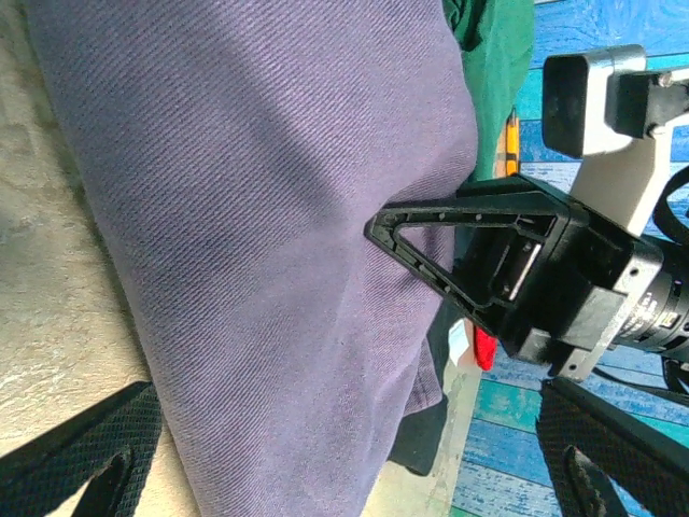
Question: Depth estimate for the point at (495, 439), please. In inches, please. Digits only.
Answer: 30.8

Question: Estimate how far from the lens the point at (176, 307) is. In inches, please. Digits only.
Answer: 4.5

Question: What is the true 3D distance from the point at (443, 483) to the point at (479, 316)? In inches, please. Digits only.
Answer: 20.6

